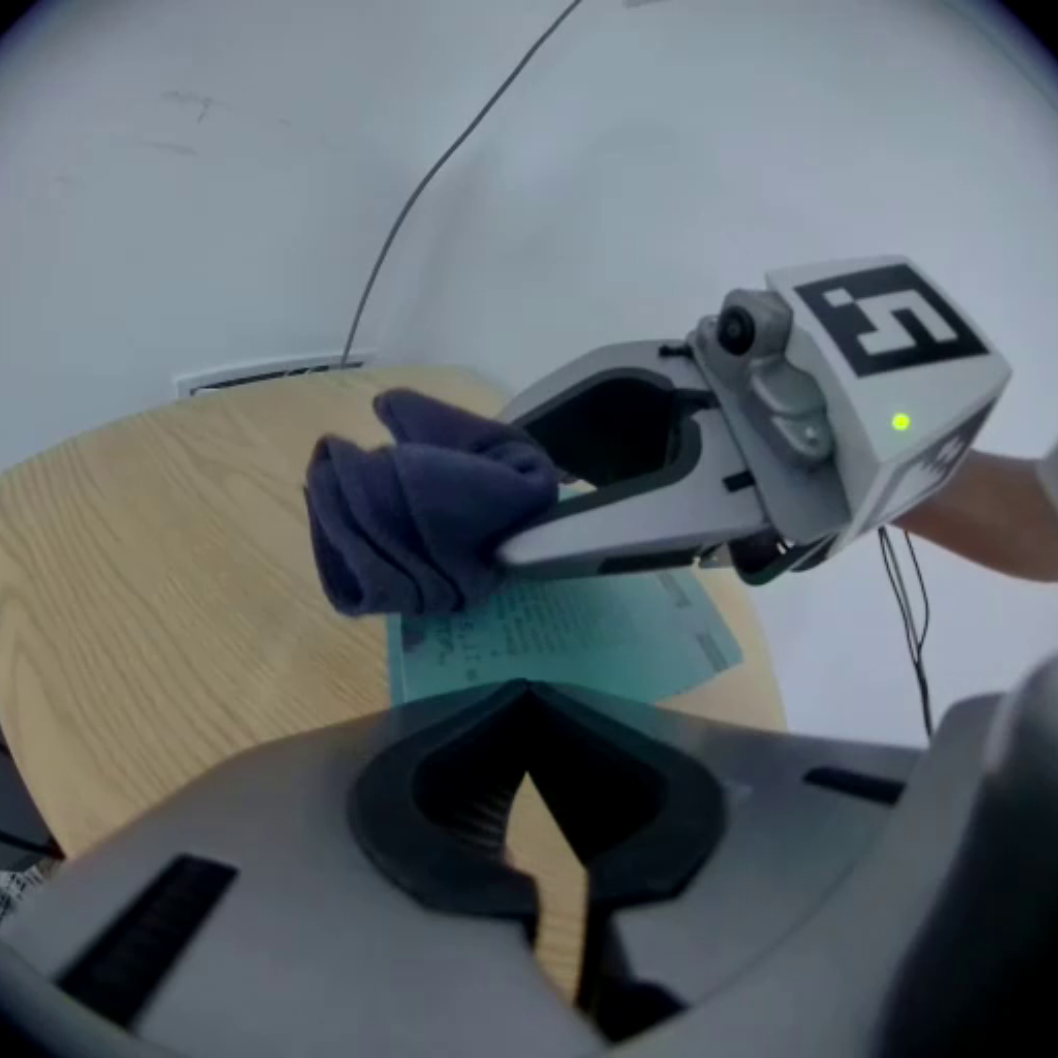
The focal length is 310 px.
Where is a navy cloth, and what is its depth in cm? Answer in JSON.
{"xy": [410, 519], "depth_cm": 10.3}
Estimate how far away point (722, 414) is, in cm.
11.9
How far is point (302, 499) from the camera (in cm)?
16.6
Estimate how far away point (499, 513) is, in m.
0.12
